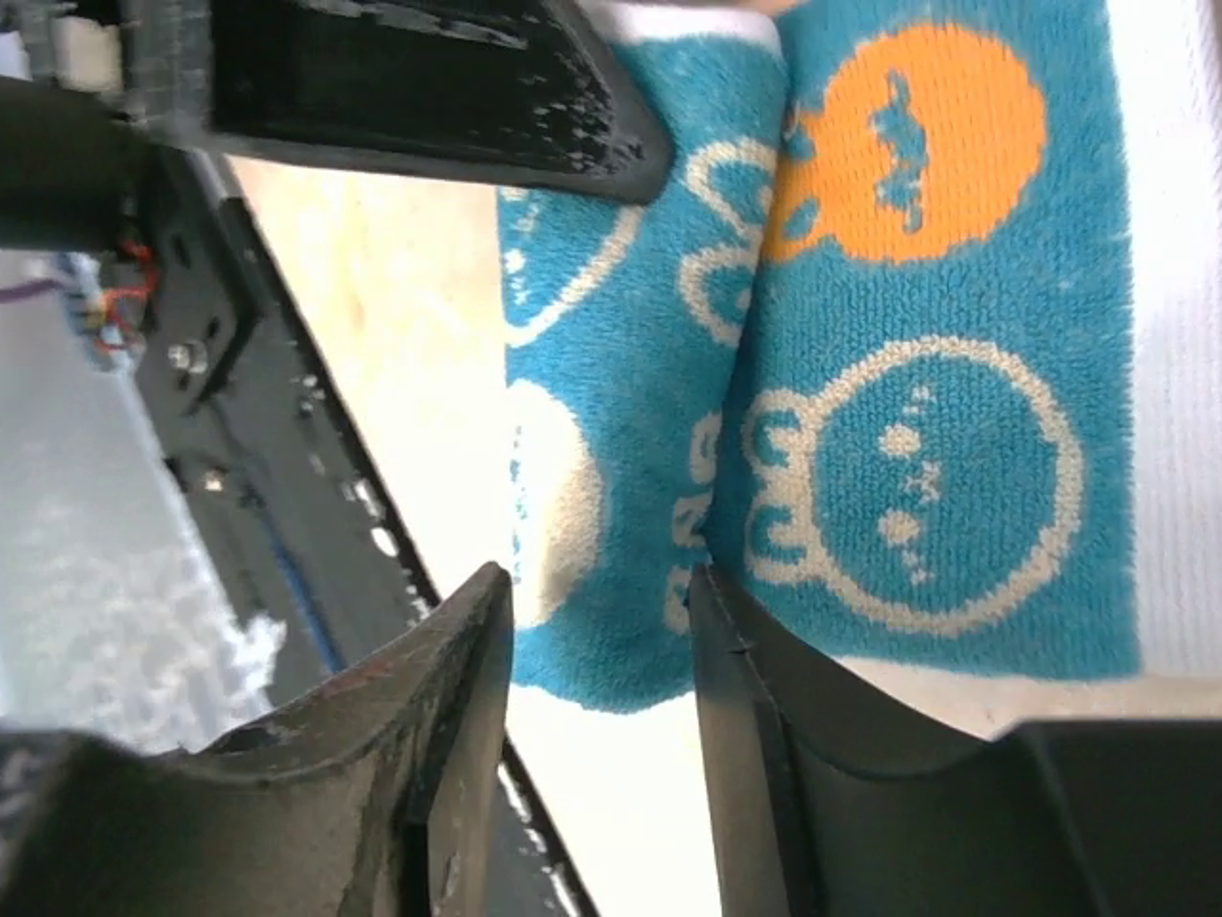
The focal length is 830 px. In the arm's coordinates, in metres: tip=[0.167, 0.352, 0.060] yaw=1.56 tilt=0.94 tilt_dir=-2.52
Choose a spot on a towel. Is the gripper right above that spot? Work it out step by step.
Towel: at (969, 501)
Spot straight below the gripper: (622, 572)
Offset right in the picture ≈ 0.053 m
Offset up in the picture ≈ 0.017 m
Picture right, in the arm's axes = (cos(yaw), sin(yaw)) = (cos(1.56), sin(1.56)) = (0.011, 1.000)
Picture up, in the arm's axes = (-sin(yaw), cos(yaw)) = (-1.000, 0.011)
Move = offset right * picture right + offset up * picture up = 0.053 * (0.011, 1.000) + 0.017 * (-1.000, 0.011) = (-0.016, 0.053) m
Target = tip + move = (0.167, 0.352) + (-0.016, 0.053) = (0.151, 0.405) m
Distance to move = sqrt((-0.016)^2 + 0.053^2) = 0.055 m
Lined up (within 0.02 m)? 0.055 >= 0.02, so no
